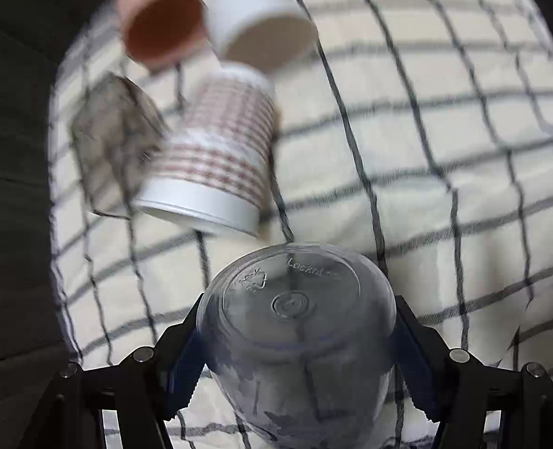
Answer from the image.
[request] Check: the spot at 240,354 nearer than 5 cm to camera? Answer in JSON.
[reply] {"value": false}
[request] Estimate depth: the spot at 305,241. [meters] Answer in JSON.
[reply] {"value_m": 0.179}
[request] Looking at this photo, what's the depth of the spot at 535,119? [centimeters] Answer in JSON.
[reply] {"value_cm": 14.5}
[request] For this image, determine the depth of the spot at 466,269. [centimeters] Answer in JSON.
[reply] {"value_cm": 15.5}
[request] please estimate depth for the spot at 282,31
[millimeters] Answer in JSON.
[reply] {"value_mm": 145}
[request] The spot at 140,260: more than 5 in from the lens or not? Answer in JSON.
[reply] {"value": true}
